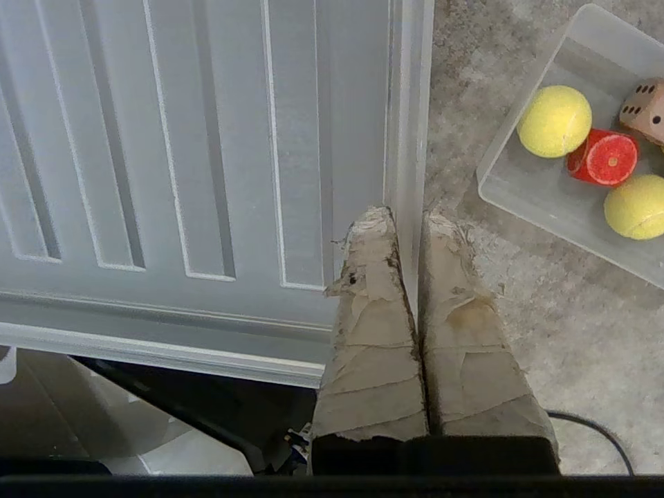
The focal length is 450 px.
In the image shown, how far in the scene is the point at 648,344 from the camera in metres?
0.502

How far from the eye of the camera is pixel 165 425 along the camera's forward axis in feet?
1.011

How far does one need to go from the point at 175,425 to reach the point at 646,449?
1.946 ft

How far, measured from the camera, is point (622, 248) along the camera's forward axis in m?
0.454

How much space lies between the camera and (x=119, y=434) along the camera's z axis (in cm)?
31.1

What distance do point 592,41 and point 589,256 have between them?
0.226 m

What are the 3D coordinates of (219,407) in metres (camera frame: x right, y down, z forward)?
(-0.083, 0.117, 0.333)

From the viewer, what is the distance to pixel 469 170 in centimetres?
46.7

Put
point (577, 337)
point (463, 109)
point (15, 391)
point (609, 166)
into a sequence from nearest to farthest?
point (15, 391), point (609, 166), point (463, 109), point (577, 337)

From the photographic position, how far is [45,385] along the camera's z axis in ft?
0.989

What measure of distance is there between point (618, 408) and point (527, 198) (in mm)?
310

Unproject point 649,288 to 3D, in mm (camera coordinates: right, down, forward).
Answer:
(368, 46, 484)

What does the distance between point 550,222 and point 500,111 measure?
0.415ft

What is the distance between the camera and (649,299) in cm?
48.6

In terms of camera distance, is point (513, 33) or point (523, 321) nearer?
point (513, 33)

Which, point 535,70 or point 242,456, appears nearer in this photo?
point 242,456

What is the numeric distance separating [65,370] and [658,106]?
1.694ft

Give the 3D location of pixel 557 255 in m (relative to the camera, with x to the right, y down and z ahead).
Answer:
(0.255, 0.008, 0.483)

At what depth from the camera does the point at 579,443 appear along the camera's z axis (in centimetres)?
55.7

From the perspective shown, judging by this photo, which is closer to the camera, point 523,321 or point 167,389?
point 167,389

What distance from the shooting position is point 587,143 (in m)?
0.402

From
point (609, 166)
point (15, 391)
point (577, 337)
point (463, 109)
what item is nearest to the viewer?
point (15, 391)

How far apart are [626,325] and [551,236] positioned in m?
0.151
